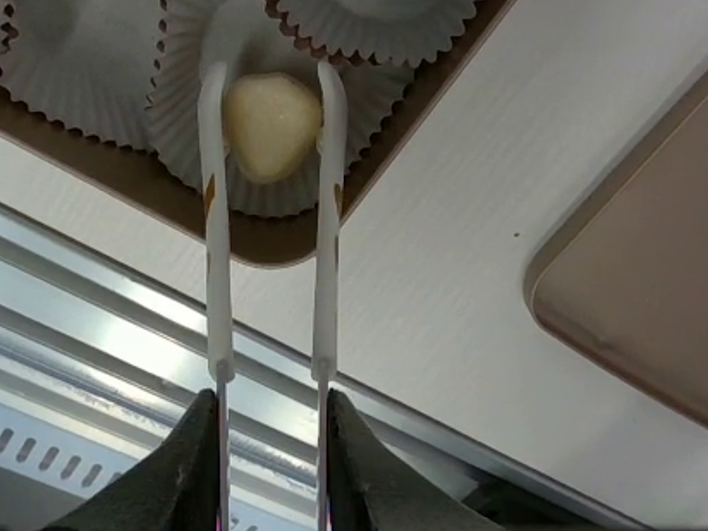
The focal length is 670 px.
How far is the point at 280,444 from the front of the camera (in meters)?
0.31

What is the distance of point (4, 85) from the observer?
0.597ft

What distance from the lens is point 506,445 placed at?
0.33m

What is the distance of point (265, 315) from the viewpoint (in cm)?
27.6

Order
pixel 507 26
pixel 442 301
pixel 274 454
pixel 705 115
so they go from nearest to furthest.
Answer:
pixel 507 26 < pixel 705 115 < pixel 442 301 < pixel 274 454

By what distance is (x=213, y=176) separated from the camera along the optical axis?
0.17 metres

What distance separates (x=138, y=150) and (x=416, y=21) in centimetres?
9.3

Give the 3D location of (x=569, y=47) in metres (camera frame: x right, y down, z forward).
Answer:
(0.071, -0.072, 0.236)

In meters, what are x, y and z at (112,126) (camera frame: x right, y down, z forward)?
(-0.074, -0.043, 0.202)

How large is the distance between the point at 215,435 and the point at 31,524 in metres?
0.27

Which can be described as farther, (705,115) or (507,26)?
(705,115)

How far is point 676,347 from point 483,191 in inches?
4.86

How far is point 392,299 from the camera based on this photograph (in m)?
0.28

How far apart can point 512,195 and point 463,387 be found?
95 mm

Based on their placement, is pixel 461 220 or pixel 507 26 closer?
pixel 507 26

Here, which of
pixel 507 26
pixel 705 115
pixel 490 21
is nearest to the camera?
pixel 490 21

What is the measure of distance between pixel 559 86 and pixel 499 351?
115 mm

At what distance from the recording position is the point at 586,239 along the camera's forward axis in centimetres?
27.0

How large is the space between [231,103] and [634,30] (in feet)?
0.45

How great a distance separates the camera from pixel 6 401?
27.8 cm

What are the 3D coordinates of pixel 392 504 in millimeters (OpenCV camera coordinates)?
(5, 30, 85)

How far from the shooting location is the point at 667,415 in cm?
33.3

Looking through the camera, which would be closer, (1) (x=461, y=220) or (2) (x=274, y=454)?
(1) (x=461, y=220)
